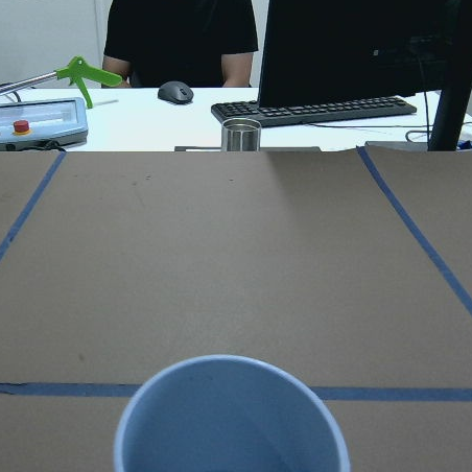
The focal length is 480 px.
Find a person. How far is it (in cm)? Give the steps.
Pixel: (179, 17)
Edges: (107, 29), (256, 29)
Apparent size = 256 - 107 = 149 px
Physical size ≈ 47.7 cm
Distance = focal length × physical size / apparent size = 480 × 47.7 / 149 = 153.7 cm
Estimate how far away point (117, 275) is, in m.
0.419
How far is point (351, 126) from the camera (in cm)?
102.5
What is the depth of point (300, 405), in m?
0.182
